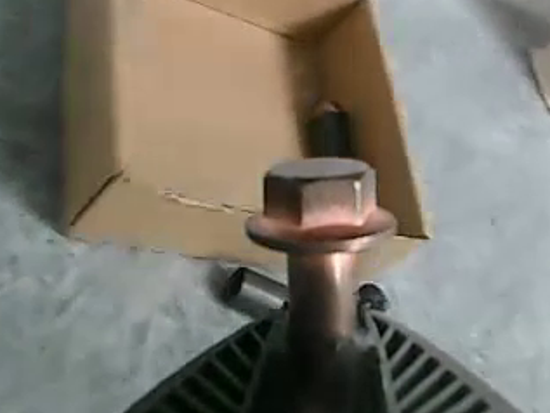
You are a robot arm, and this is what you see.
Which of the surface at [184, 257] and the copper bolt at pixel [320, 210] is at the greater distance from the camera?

the surface at [184, 257]

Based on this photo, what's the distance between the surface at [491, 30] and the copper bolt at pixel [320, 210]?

53.9 cm

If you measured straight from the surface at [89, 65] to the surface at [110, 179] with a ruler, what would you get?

6.5 cm

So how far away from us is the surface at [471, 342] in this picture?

41.2 cm

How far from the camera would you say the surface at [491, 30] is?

60.4 cm

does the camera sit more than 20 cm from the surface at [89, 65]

yes

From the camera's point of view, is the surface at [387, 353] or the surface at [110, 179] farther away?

the surface at [110, 179]

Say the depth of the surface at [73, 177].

31.2 cm

